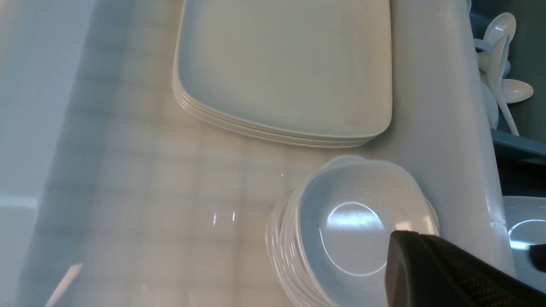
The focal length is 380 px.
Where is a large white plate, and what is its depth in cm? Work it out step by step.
Location: (283, 61)
Edge pixels: (174, 69), (391, 69)
Apparent span = 391 − 174 = 217 px
Real span ≈ 23.9 cm
Depth = focal length × real span / apparent span = 380 × 23.9 / 217 = 41.9 cm
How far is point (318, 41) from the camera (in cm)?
44.1
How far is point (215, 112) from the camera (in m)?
0.366
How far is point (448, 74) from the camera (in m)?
0.363
